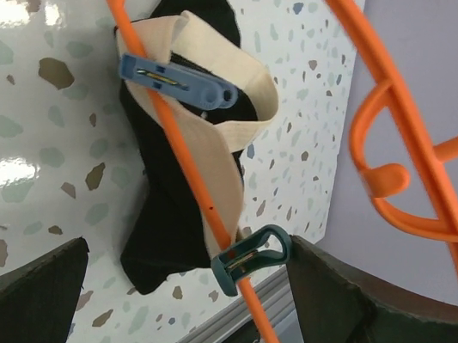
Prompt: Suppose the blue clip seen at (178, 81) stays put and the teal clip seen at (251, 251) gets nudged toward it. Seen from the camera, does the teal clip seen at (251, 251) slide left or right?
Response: Left

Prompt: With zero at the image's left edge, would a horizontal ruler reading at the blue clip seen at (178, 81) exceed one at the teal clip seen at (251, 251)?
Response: No

